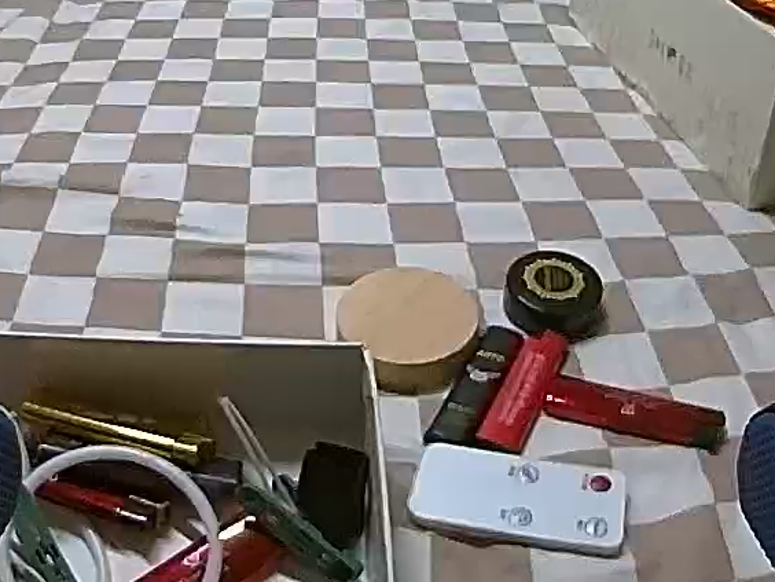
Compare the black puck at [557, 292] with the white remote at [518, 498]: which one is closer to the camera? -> the white remote
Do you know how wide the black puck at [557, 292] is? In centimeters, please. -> 4.8 cm
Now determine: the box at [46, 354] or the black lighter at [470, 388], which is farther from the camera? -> the black lighter
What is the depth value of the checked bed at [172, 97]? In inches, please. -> 22.9 in
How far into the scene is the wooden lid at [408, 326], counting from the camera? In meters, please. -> 0.377 m
